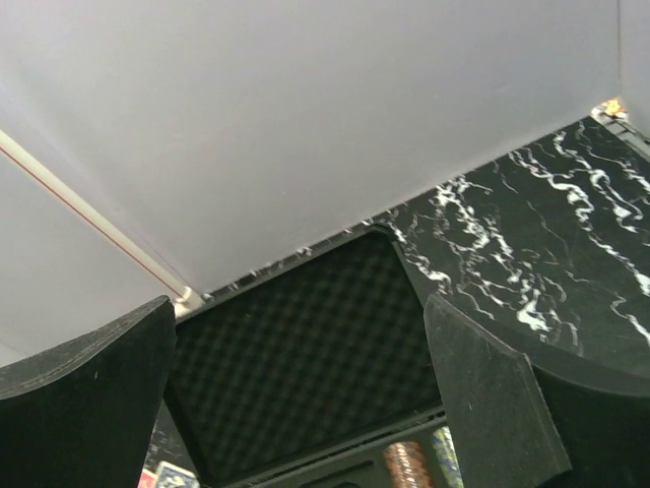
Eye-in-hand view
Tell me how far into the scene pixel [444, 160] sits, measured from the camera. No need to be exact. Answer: 74 centimetres
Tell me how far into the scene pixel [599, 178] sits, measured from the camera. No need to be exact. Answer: 63 centimetres
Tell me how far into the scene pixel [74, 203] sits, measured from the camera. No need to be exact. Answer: 62 centimetres
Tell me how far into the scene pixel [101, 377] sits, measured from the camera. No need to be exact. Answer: 9 centimetres
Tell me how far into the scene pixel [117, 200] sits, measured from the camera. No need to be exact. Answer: 69 centimetres
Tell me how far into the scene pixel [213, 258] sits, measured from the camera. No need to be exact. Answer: 80 centimetres
